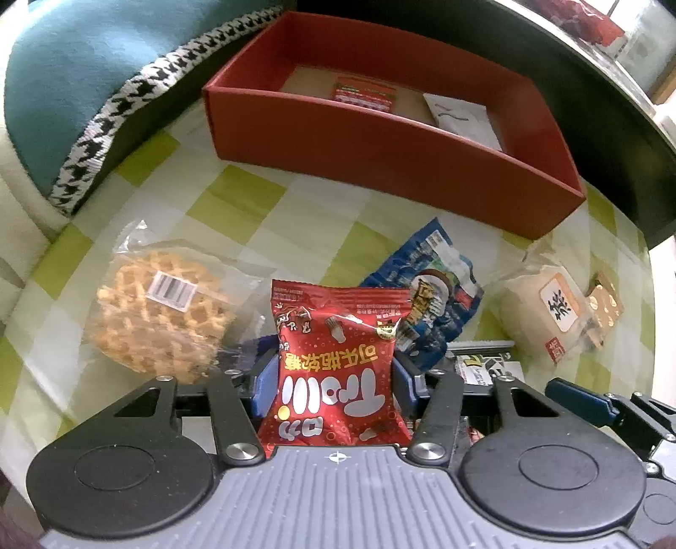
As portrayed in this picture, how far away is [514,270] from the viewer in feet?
0.625

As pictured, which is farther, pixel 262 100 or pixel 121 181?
pixel 121 181

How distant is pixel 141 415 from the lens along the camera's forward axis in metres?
0.076

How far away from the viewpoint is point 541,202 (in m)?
0.190

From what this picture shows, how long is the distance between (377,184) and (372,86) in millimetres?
134

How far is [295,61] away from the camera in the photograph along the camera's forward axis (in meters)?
0.282

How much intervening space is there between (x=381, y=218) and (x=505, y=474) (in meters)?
0.190

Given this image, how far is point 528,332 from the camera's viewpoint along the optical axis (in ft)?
0.577

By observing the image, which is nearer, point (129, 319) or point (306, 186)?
point (129, 319)

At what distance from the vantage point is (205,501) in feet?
0.145

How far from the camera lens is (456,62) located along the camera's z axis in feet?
0.825

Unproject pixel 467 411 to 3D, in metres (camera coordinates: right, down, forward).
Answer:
(0.043, 0.041, 0.093)

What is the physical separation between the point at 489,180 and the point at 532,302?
8.6 centimetres

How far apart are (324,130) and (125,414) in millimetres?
183

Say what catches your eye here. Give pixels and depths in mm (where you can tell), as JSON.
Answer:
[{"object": "red box", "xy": [393, 135], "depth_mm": 177}, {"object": "teal cushion", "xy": [76, 85]}, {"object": "red packet", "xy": [366, 95], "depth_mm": 259}, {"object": "white packet", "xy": [463, 118], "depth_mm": 254}, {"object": "red candy bag", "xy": [338, 363], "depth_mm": 141}]

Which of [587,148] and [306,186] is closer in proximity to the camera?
[306,186]

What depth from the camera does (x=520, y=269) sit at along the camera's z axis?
187 mm

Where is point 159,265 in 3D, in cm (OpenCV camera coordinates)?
(-9.9, -1.2, 15.9)
